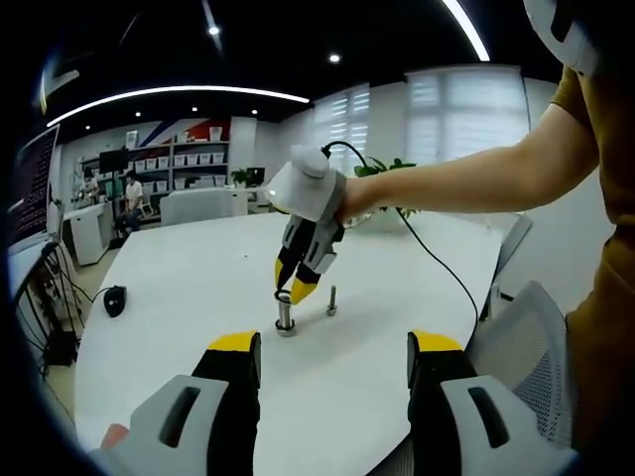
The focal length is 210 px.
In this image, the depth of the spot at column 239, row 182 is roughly 300.2 centimetres.
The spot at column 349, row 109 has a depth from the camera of 322.4 centimetres.
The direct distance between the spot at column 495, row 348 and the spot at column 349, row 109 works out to 394.0 centimetres.
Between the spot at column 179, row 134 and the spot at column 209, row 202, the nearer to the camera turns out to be the spot at column 209, row 202.
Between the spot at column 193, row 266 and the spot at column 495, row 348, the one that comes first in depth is the spot at column 495, row 348.
